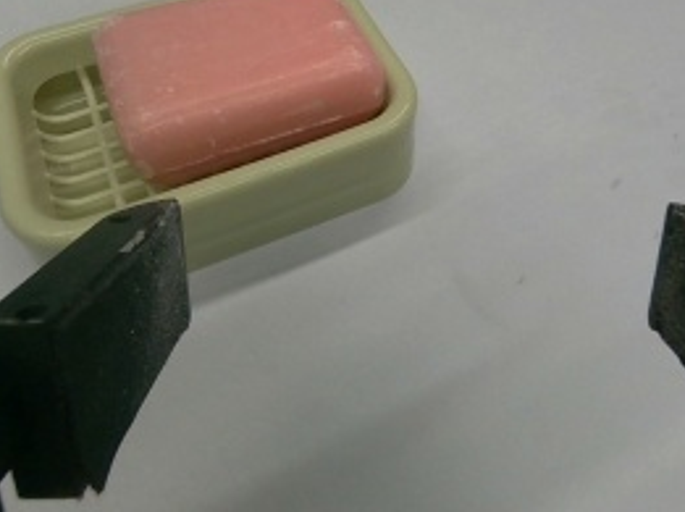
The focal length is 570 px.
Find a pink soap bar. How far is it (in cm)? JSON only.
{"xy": [242, 69], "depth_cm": 16.0}
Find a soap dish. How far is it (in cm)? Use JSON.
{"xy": [64, 174], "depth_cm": 17.0}
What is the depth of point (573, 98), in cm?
22.3
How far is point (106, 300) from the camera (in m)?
0.070
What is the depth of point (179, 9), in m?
0.171
